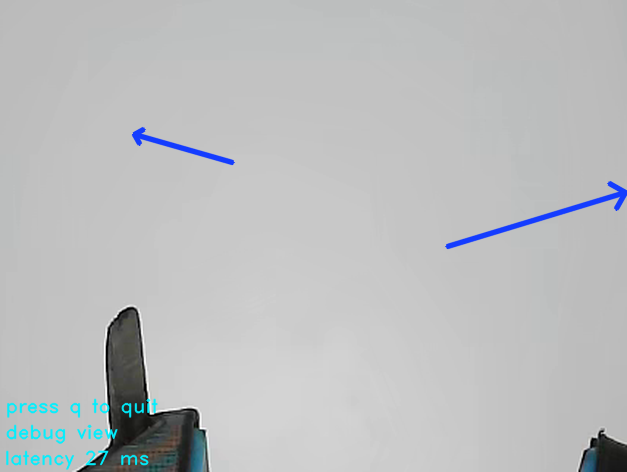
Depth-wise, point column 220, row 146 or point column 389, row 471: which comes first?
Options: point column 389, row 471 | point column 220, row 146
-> point column 389, row 471
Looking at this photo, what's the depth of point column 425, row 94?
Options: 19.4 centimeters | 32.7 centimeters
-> 32.7 centimeters
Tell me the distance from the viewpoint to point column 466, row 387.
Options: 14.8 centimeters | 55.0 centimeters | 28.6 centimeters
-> 28.6 centimeters
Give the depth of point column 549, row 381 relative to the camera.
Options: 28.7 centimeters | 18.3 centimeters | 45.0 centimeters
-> 28.7 centimeters
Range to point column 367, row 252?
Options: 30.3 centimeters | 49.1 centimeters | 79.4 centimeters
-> 30.3 centimeters
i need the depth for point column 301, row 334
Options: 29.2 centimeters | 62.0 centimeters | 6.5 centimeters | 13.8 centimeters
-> 29.2 centimeters
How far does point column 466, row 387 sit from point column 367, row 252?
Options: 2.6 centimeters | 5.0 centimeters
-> 5.0 centimeters
